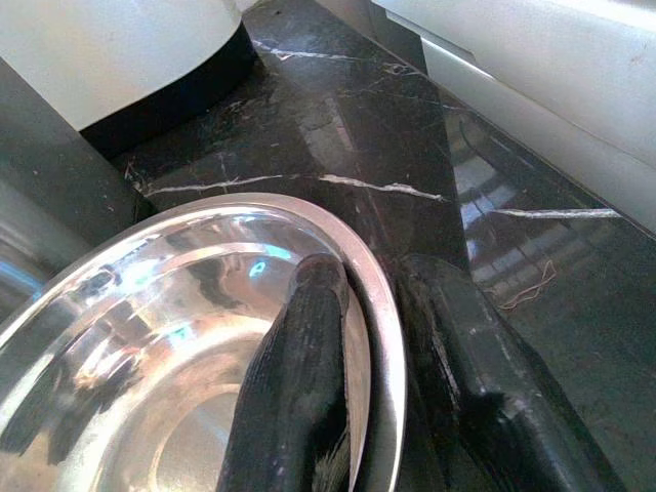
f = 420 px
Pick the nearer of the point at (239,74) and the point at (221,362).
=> point at (221,362)
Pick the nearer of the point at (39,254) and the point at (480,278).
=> point at (480,278)
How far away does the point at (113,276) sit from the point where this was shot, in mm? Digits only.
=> 159
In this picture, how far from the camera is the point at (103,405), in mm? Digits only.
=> 151
